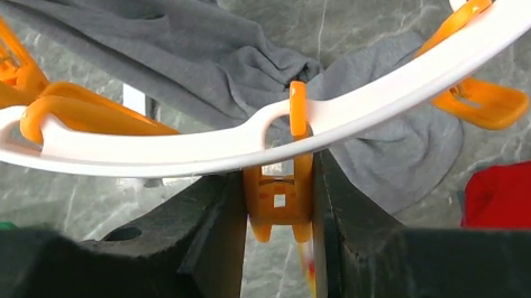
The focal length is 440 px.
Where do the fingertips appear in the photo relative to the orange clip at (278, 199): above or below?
Above.
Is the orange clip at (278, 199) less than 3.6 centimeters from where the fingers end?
Yes.
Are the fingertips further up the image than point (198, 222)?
Yes.
